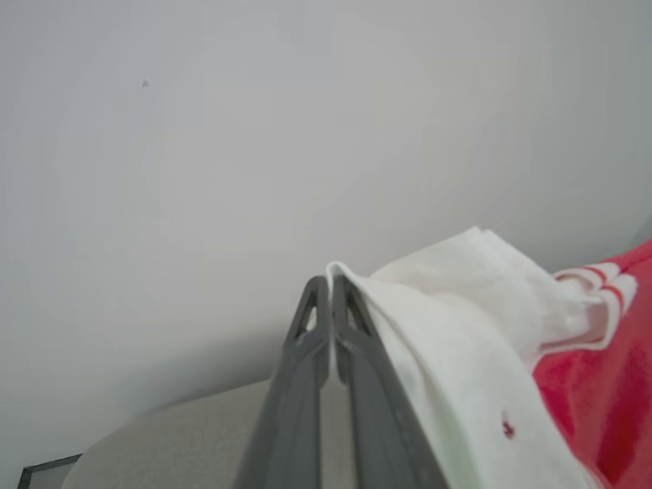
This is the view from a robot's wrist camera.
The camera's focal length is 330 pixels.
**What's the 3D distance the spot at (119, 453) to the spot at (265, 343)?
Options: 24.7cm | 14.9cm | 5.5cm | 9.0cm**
24.7cm

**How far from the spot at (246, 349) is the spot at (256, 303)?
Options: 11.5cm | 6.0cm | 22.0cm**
11.5cm

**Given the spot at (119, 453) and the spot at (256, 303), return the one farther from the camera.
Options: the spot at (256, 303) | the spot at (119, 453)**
the spot at (256, 303)

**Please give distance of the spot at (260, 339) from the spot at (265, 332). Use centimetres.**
2.3cm

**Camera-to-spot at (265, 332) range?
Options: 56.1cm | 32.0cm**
56.1cm

